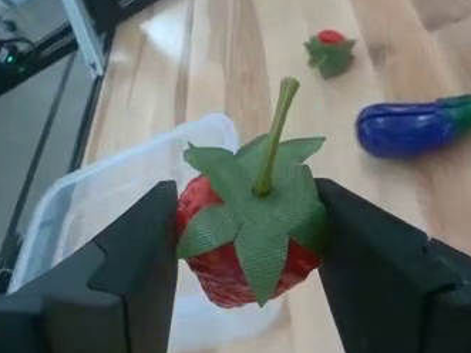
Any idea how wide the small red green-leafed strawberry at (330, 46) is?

3.5 cm

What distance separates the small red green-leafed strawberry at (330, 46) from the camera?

35.0 cm

